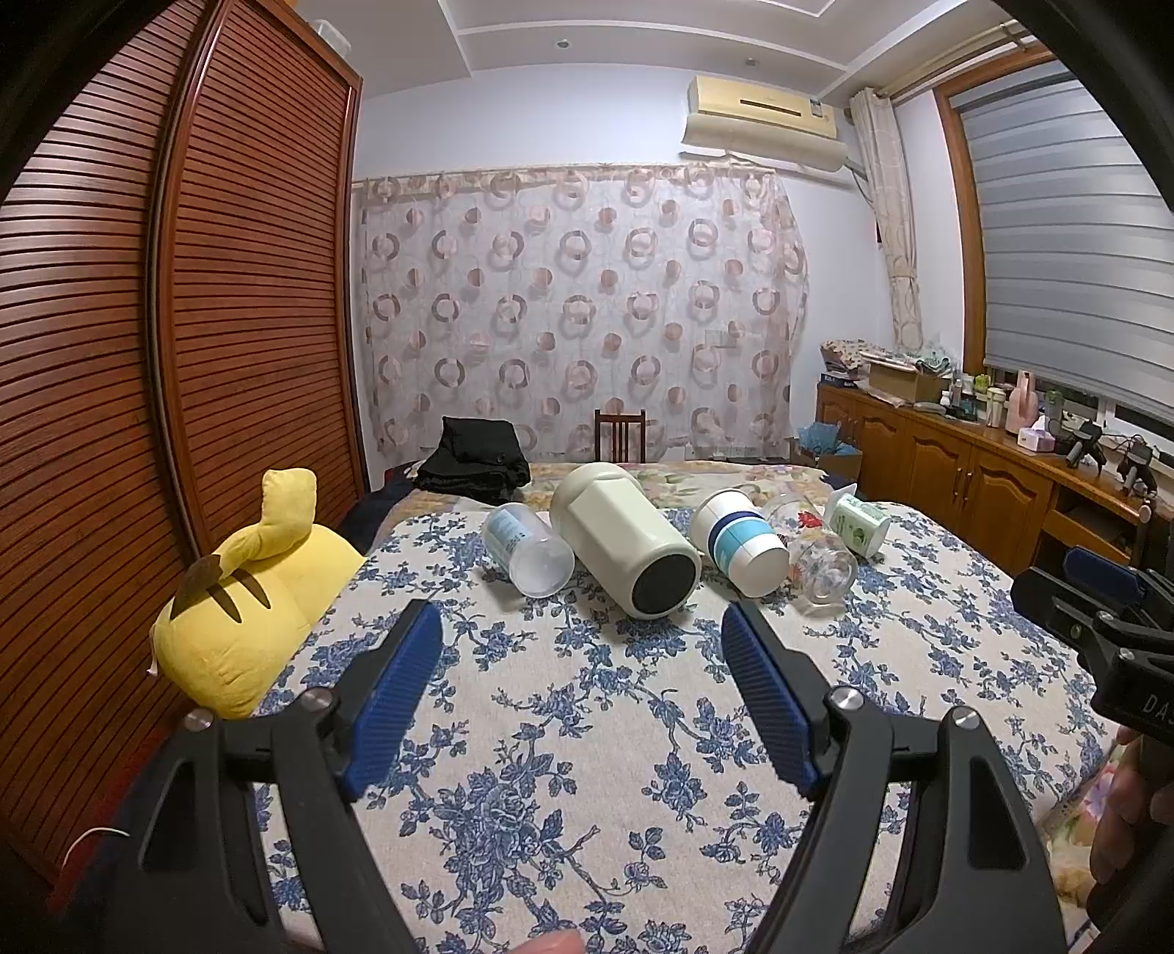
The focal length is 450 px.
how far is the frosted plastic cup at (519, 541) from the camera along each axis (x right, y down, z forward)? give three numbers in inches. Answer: (-2.0, 1.7, 13.8)
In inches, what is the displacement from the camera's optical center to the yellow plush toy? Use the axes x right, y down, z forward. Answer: (-17.9, 6.2, 18.4)
